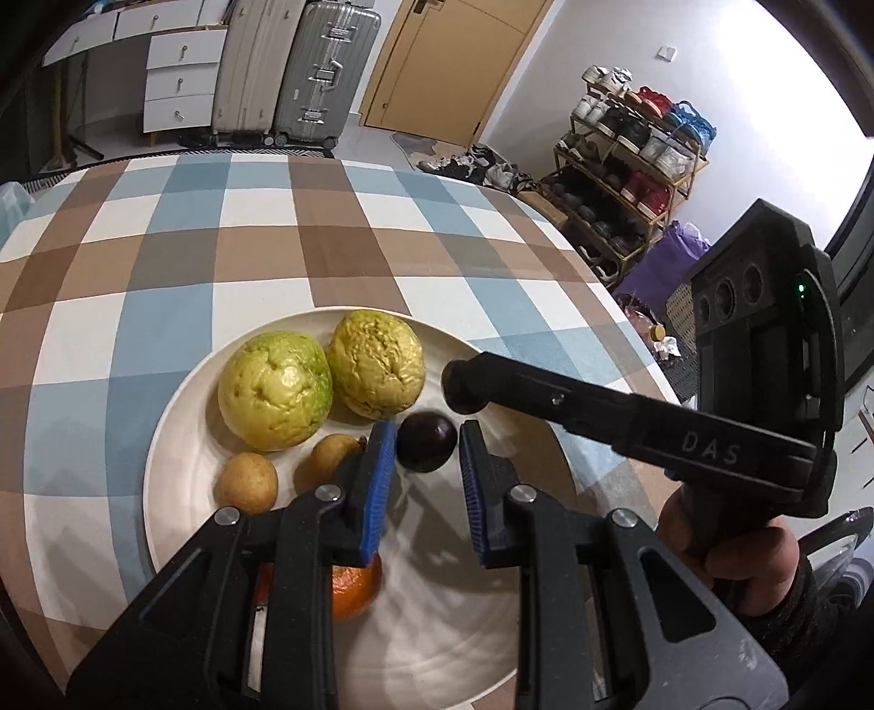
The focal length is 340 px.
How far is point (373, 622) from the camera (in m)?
0.103
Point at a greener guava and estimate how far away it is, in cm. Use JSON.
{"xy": [275, 391], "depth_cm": 10.9}
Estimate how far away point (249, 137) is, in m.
1.179
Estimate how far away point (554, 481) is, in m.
0.161
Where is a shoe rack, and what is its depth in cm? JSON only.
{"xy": [630, 158], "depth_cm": 119.0}
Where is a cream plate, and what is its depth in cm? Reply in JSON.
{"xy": [182, 524], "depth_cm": 9.0}
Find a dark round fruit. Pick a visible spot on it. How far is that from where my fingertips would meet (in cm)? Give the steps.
Where the fingertips would meet: at (427, 430), depth: about 13.1 cm
Dark round fruit: at (426, 444), depth: about 12.3 cm
Forward = object depth - fingertip depth = 12.3 - 13.1 = -0.8 cm
Right of the fingertips: about 0.0 cm
Down from the fingertips: about 0.4 cm
Straight-line distance = sqrt(forward^2 + right^2 + down^2) = sqrt((-0.8)^2 + 0.0^2 + 0.4^2) = 0.9 cm
